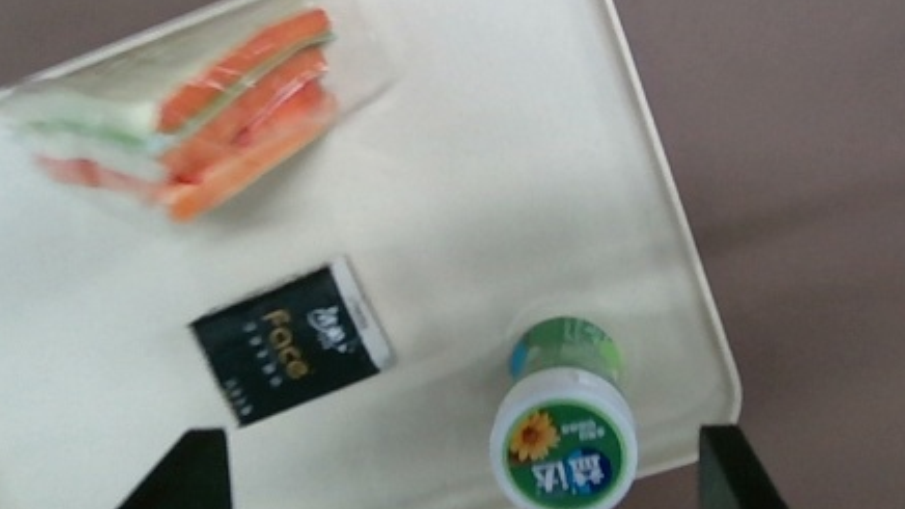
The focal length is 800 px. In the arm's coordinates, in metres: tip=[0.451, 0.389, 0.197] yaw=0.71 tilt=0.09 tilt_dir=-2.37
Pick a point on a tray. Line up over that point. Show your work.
Tray: pixel (497, 198)
Going straight down, the gripper lands at: (543, 213)
Gap right in the picture ≈ -0.021 m
Gap up in the picture ≈ 0.008 m
Picture right, in the arm's axes = (cos(yaw), sin(yaw)) = (cos(0.71), sin(0.71)) = (0.758, 0.652)
Picture up, in the arm's axes = (-sin(yaw), cos(yaw)) = (-0.652, 0.758)
Move = gap right × picture right + gap up × picture up = -0.021 × (0.758, 0.652) + 0.008 × (-0.652, 0.758) = (-0.021, -0.008) m
Goal = tip + move = (0.451, 0.389) + (-0.021, -0.008) = (0.430, 0.381) m
Length of the move = √((-0.021)² + (-0.008)²) = 0.022 m
Lined up before the move (within 0.02 m)? 0.022 ≥ 0.02, so no
